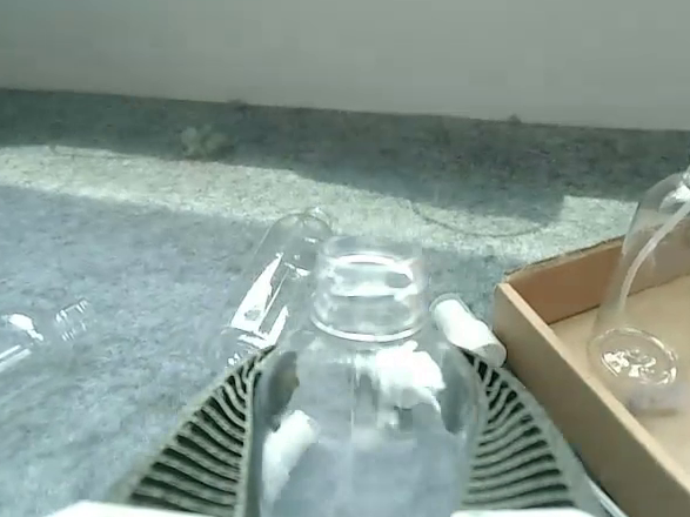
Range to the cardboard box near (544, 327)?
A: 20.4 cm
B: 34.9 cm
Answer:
A
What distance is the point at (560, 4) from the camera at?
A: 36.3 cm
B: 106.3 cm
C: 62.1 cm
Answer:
A
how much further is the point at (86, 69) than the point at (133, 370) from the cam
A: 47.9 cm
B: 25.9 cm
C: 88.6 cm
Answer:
B
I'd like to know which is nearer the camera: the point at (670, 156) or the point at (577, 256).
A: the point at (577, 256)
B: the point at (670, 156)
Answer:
A
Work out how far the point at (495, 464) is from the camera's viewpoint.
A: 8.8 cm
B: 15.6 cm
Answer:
A
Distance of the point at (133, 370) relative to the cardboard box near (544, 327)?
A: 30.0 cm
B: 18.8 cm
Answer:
B
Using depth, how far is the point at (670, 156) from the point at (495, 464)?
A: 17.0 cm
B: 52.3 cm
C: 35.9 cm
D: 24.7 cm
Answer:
C
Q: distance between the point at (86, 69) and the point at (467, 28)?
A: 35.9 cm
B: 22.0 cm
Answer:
A
